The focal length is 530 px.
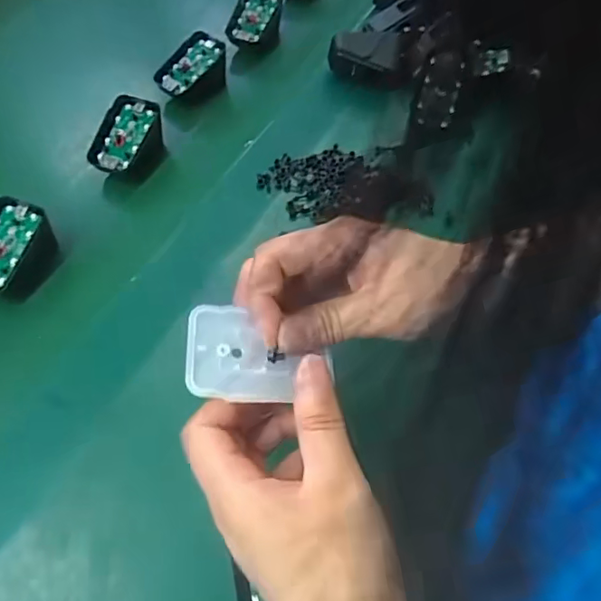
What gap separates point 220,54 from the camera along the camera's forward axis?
493 millimetres

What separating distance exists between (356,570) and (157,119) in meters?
0.384

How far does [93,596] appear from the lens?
29.1 centimetres

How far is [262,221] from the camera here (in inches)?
16.60

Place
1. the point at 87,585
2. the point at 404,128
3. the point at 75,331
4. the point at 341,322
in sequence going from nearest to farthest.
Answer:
the point at 341,322 < the point at 87,585 < the point at 75,331 < the point at 404,128

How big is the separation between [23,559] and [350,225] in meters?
0.254

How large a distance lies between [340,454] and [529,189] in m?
0.395

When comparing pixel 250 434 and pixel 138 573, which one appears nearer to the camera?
pixel 250 434

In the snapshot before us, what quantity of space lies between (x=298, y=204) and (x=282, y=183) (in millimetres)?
27

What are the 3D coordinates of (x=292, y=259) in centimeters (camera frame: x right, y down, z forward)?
(-0.4, -1.9, 24.6)

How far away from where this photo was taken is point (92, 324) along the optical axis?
375 millimetres

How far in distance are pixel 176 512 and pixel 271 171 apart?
27.2cm

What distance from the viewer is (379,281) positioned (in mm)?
250

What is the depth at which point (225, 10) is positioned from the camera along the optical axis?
122.9 cm

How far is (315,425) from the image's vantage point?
21.5cm

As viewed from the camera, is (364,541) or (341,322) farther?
(341,322)

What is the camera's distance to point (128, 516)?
0.319m

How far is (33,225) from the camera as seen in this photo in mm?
375

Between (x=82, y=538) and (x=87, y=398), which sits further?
(x=87, y=398)

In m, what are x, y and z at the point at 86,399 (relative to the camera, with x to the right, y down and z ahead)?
(-0.138, 0.064, 0.340)

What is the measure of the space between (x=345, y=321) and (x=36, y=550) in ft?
0.713

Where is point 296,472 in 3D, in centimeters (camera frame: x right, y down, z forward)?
(-0.2, 8.4, 26.3)

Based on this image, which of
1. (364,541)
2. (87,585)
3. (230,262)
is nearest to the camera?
(364,541)
